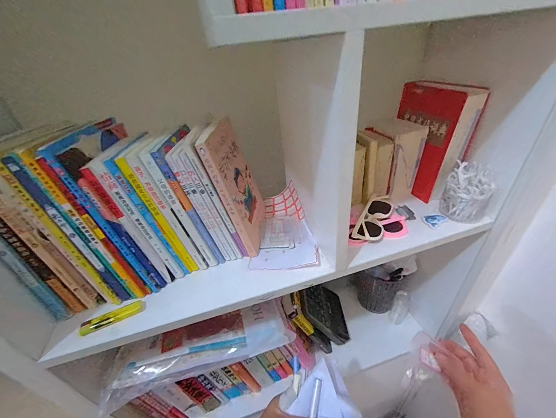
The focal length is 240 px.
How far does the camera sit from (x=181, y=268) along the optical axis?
39.8cm

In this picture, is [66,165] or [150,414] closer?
[66,165]

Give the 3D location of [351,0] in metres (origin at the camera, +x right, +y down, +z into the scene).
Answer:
(0.078, -0.223, 0.259)

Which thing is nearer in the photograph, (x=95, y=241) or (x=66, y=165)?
(x=66, y=165)

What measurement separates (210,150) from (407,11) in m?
0.286

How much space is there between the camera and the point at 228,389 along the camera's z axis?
579mm

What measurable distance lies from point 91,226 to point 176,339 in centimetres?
26.6

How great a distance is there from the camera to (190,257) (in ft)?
1.300

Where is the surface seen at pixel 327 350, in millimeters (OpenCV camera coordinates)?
(139, 391, 674)

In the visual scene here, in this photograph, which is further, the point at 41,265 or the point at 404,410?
the point at 404,410

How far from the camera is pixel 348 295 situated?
0.788m

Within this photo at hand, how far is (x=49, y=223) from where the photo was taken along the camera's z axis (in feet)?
0.960

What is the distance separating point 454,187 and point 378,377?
86.9cm

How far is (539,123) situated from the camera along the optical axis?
34.9cm

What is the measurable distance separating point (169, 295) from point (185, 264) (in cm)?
5.1

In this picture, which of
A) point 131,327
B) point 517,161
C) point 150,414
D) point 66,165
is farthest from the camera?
point 150,414

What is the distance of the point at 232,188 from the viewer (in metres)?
0.382

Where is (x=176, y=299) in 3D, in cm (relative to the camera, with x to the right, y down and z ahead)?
(-15.5, 13.8, 37.0)

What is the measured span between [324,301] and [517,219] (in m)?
0.471

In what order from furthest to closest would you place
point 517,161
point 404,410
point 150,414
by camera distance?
1. point 404,410
2. point 150,414
3. point 517,161

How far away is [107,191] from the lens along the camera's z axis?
0.305 m

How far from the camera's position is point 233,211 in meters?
0.378

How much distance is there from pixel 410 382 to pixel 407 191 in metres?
0.827
